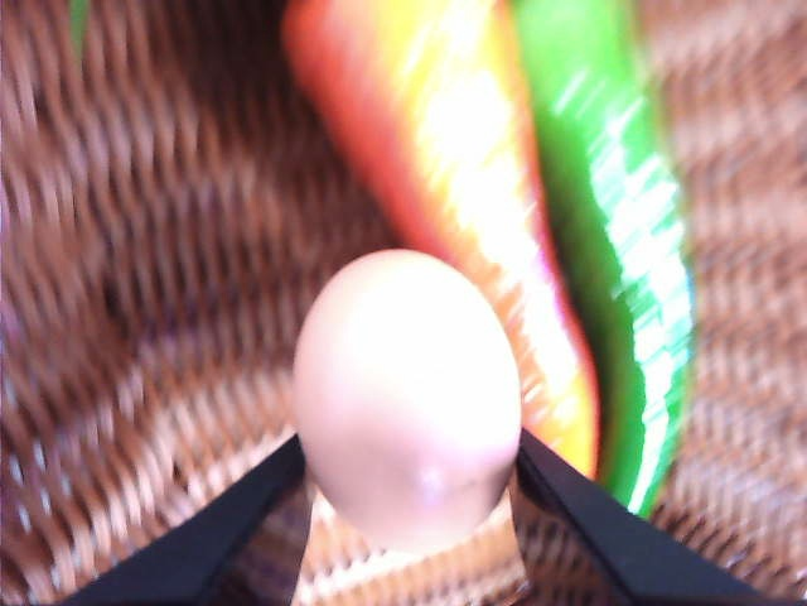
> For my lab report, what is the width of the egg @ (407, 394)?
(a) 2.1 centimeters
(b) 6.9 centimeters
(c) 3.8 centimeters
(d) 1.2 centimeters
(c) 3.8 centimeters
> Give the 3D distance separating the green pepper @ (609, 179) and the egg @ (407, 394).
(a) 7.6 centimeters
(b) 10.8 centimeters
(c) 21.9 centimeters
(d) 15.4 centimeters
(a) 7.6 centimeters
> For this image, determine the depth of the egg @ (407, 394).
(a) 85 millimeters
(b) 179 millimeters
(a) 85 millimeters
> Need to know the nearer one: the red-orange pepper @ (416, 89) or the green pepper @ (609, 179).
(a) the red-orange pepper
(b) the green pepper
(a) the red-orange pepper
